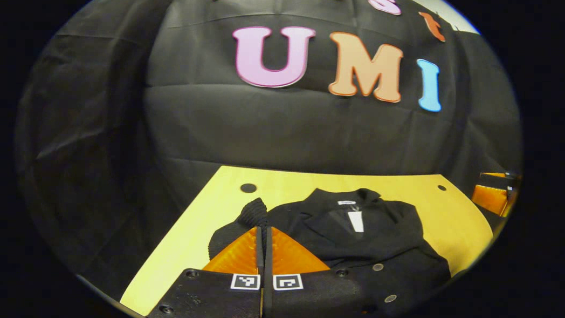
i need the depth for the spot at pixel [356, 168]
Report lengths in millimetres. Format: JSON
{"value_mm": 696}
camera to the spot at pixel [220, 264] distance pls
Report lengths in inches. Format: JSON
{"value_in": 3.0}
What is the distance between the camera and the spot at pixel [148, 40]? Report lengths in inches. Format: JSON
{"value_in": 14.9}
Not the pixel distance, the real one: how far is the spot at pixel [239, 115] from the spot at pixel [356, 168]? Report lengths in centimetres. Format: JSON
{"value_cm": 54.4}
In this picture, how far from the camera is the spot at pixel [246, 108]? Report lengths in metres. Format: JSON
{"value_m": 0.588}
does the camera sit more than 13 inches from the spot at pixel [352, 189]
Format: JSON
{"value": true}
